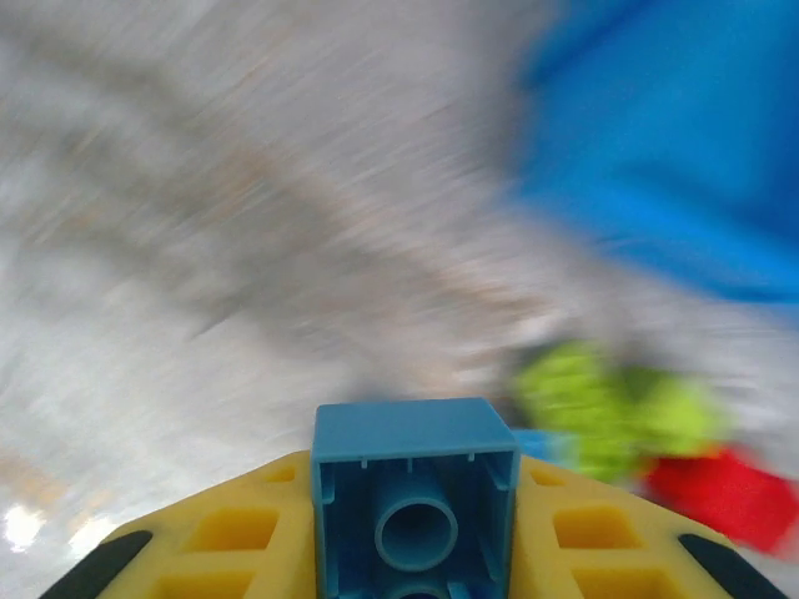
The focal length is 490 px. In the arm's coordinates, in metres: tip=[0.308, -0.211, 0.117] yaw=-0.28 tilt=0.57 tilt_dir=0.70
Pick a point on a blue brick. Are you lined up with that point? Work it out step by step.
Blue brick: pixel (415, 477)
Where the gripper would land: (412, 484)
Offset right in the image ≈ -0.006 m
Offset up in the image ≈ 0.007 m
Image right, in the arm's axes = (cos(yaw), sin(yaw)) = (cos(-0.28), sin(-0.28)) = (0.961, -0.276)
Image up, in the arm's axes = (-sin(yaw), cos(yaw)) = (0.276, 0.961)
Move = offset right · image right + offset up · image up = -0.006 · (0.961, -0.276) + 0.007 · (0.276, 0.961) = (-0.004, 0.008) m
Goal = tip + move = (0.308, -0.211) + (-0.004, 0.008) = (0.304, -0.203) m
Distance to move = √((-0.004)² + 0.008²) = 0.009 m
Lined up (within 0.02 m)? 0.009 < 0.02, so yes
